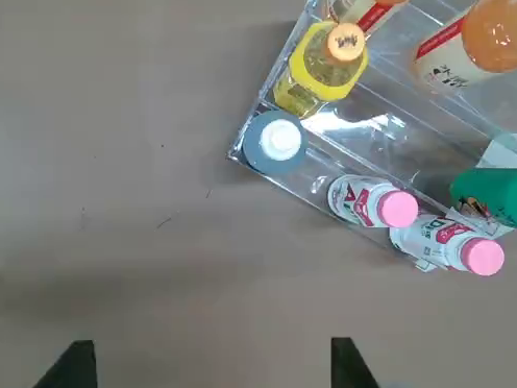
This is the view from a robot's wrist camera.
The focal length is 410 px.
Question: If the gripper moves 3 inches in the direction it points, is it still short of the yellow-capped bottle at pixel <328, 59>, or not?
Answer: yes

Question: How big is the sideways gap from the hand to the yellow-capped bottle at pixel <328, 59>, and which way (inches)? No need to be exact.
Answer: 3 inches to the right

Question: Up-down offset from the TCP line to the yellow-capped bottle at pixel <328, 59>, per the wrist camera (inches)? No need to be exact.
Answer: 6 inches up

